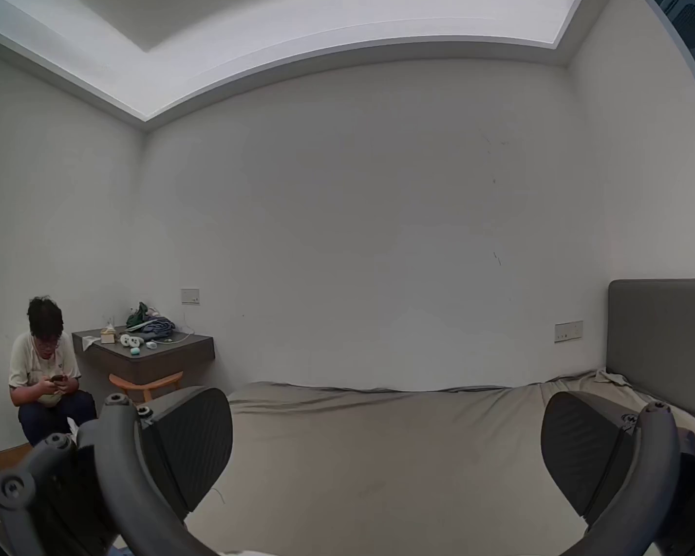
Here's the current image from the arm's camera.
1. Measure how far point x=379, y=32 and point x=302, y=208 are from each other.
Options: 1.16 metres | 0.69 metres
1.16 metres
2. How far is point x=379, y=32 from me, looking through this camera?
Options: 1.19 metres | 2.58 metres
1.19 metres
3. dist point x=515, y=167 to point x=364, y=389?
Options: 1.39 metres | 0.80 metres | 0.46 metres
1.39 metres
